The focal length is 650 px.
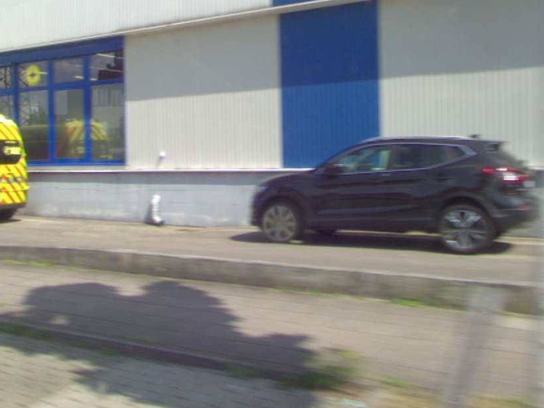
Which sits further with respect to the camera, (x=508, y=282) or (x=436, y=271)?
(x=436, y=271)

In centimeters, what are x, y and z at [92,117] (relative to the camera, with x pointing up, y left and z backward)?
(198, 430, -1504)

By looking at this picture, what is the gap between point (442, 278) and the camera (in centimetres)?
743

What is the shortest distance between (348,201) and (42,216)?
906 centimetres

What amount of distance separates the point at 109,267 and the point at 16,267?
3.86ft

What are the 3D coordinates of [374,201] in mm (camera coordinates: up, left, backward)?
(44, -1451, -9621)

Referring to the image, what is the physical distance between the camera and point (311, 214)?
10135 millimetres

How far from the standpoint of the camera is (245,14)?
12.5 meters

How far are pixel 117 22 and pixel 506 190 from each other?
29.4 feet

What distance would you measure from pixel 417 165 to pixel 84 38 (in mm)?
8148

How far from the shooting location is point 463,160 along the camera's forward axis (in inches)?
363

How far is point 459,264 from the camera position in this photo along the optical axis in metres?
8.48

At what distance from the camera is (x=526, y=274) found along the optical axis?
7770mm

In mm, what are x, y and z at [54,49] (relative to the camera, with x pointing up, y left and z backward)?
(3647, 5332, -15227)

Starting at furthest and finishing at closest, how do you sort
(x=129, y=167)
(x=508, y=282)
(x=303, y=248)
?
(x=129, y=167)
(x=303, y=248)
(x=508, y=282)

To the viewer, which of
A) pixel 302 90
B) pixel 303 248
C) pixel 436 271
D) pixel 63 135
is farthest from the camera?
pixel 63 135

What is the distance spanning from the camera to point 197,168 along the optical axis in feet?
44.9

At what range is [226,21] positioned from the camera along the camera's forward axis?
13067 millimetres

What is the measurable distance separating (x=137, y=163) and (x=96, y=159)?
4.14 ft

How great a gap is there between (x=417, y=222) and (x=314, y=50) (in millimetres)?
4380

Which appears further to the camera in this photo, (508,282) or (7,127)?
(7,127)

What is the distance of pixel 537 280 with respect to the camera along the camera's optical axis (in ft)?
24.1

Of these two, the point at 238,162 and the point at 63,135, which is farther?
the point at 63,135
